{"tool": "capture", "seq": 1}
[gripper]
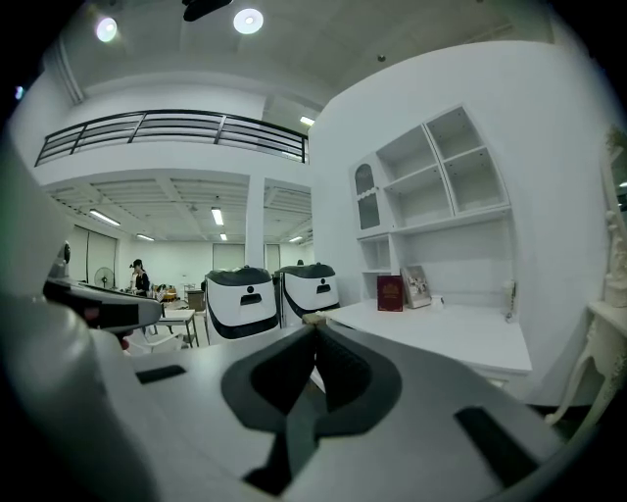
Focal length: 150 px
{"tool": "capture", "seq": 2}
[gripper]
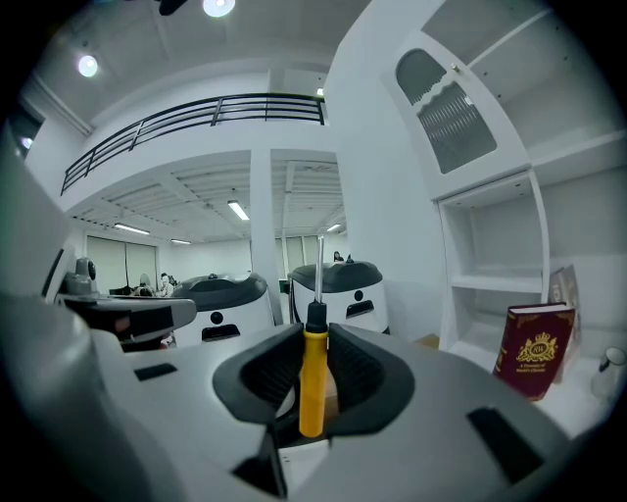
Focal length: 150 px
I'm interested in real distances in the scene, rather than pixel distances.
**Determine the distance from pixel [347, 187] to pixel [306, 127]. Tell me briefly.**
Roughly 1.01 meters in a straight line.

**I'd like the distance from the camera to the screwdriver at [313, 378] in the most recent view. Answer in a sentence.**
I'd say 0.10 meters.

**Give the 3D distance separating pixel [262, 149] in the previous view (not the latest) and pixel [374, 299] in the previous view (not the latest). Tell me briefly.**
2.90 meters

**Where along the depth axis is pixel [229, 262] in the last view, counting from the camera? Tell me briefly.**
5.39 meters from the camera.

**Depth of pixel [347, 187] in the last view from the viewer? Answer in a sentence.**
It's roughly 1.51 meters from the lens.

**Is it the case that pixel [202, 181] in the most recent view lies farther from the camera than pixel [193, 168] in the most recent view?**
Yes.

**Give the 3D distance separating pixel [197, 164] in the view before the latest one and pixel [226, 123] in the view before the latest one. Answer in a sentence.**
It's about 1.13 meters.

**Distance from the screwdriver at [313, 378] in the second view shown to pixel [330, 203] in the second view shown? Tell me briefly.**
Close to 4.12 meters.

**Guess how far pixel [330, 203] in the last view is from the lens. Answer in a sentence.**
The depth is 3.96 meters.

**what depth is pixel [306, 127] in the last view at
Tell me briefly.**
Roughly 1.58 meters.

